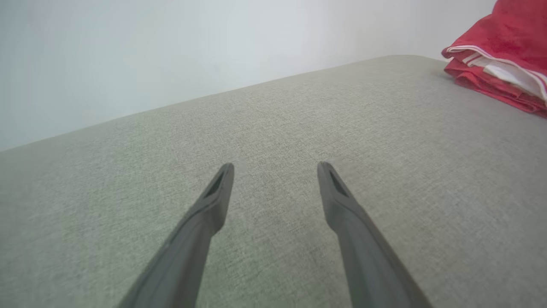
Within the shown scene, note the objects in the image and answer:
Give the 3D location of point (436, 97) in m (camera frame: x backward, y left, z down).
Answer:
(-0.263, -0.212, -0.087)

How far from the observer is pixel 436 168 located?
6.53 inches

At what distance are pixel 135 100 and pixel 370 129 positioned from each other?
0.47 meters

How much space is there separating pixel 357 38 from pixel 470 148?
1.883ft

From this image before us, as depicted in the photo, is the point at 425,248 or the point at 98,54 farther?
the point at 98,54

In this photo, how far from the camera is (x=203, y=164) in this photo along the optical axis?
17.8cm

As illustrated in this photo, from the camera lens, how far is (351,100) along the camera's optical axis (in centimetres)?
26.4

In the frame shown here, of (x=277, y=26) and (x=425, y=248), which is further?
(x=277, y=26)

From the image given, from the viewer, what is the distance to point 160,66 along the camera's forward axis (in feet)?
1.41

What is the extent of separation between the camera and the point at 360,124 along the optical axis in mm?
216

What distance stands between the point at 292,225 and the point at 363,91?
0.24m

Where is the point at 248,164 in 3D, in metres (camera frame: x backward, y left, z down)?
(-0.176, 0.022, 0.000)

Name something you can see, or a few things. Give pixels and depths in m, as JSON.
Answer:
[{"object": "garment", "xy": [500, 51], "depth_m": 0.261}, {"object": "white wall", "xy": [171, 51], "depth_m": 0.427}]

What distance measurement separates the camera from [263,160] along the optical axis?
0.590ft

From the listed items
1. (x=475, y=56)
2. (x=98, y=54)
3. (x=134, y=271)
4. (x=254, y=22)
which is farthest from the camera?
(x=254, y=22)

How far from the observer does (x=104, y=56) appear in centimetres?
37.7

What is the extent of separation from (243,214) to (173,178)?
0.07m

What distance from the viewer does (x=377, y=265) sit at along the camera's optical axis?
60 mm
